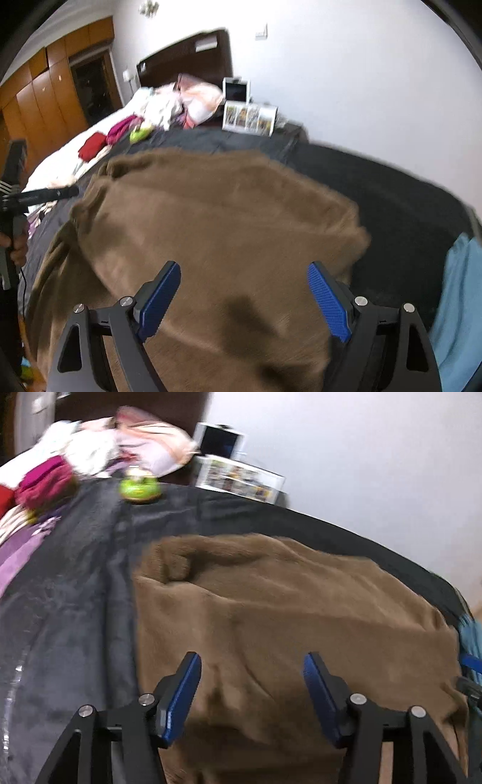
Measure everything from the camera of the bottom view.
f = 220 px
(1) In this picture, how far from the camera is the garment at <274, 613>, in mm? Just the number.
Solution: 203
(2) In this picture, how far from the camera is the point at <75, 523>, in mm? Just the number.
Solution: 267
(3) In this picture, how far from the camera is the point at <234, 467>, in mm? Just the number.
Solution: 725
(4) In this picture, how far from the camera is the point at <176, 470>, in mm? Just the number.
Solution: 827
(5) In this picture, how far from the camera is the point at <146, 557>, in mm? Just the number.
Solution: 197
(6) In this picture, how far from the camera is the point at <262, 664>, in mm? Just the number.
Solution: 169
